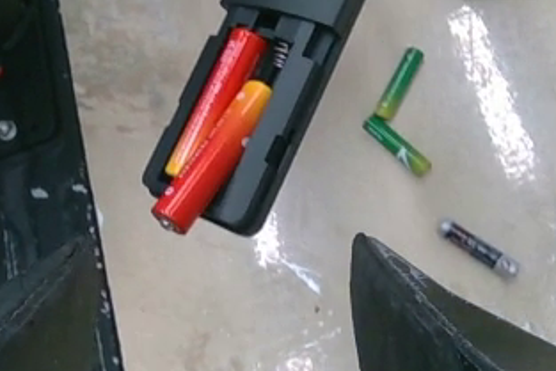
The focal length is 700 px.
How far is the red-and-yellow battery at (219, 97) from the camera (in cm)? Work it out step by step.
Physical size ≈ 3.9 cm
Edges: (184, 168), (252, 33)
Size in pixels = √((252 − 184)² + (168 − 33)²) = 151 px
Distance = focal length × physical size ÷ size in pixels = 700 × 3.9 ÷ 151 = 18.1 cm
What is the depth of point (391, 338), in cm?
10.9
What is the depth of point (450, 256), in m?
0.363
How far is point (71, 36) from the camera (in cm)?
48.0
